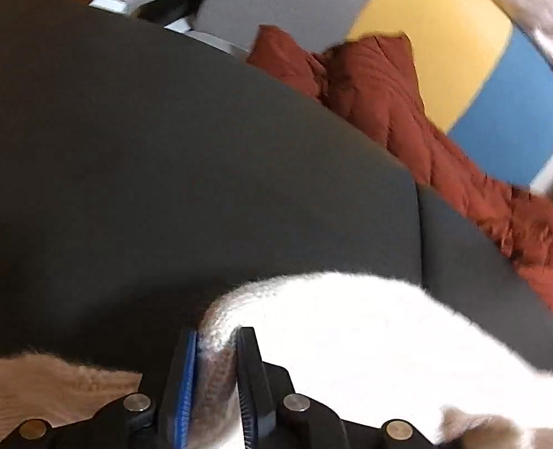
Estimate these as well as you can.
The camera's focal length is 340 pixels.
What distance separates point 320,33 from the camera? Roughly 29.3 inches.
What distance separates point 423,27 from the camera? Roughly 27.3 inches.
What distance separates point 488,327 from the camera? Roughly 14.0 inches.
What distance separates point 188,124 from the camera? Roughly 11.5 inches.
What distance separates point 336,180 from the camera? Roughly 13.6 inches.
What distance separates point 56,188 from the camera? Roughly 8.0 inches.
